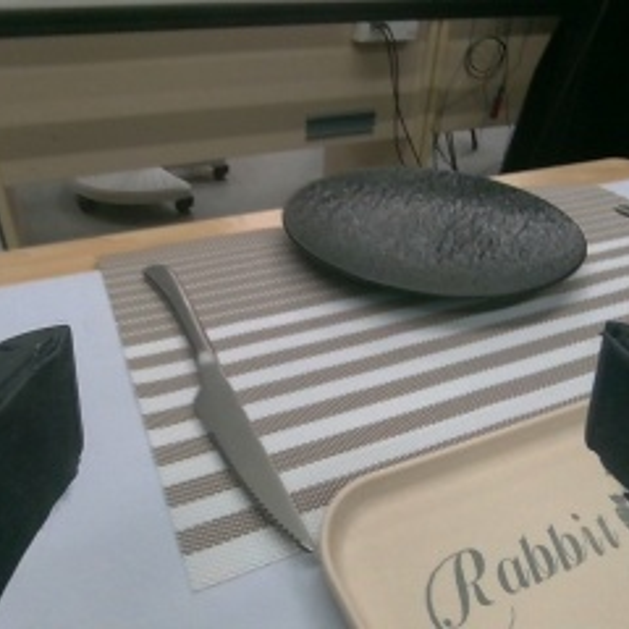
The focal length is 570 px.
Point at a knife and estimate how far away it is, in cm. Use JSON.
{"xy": [221, 412], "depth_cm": 26.5}
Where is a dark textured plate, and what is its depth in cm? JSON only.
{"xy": [433, 231], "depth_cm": 41.7}
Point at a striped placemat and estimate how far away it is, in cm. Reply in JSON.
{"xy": [376, 373], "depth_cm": 29.5}
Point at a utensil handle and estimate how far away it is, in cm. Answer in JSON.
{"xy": [158, 273], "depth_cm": 37.1}
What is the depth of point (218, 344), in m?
0.314
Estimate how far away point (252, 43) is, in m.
1.322
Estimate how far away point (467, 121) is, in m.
1.678
